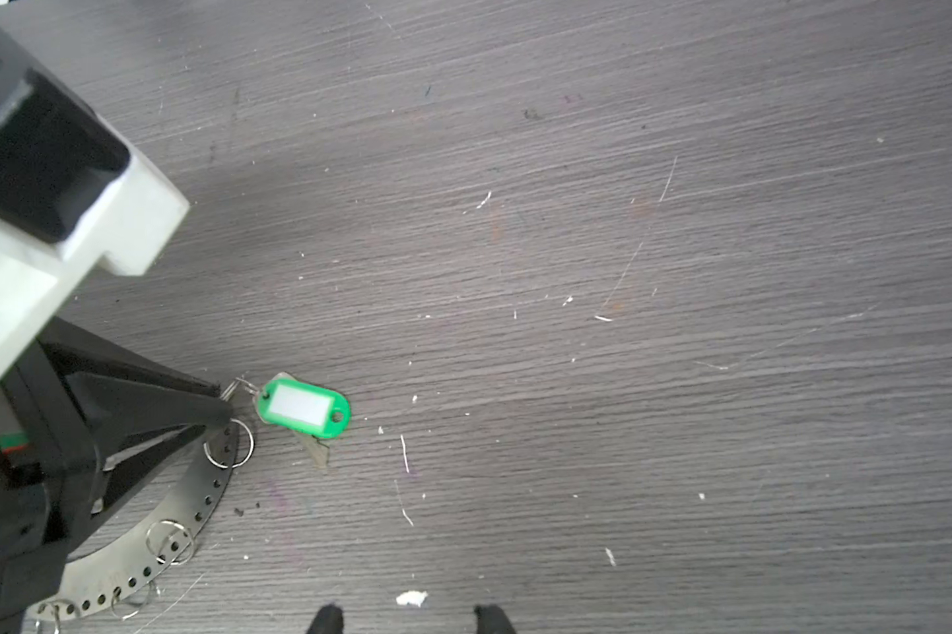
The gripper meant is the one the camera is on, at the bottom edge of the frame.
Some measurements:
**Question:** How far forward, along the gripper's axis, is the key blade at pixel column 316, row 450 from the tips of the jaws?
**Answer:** 0.116 meters.

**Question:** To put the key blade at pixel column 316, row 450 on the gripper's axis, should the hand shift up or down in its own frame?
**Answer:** Down.

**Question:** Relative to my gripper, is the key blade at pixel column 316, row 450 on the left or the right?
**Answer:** Left.

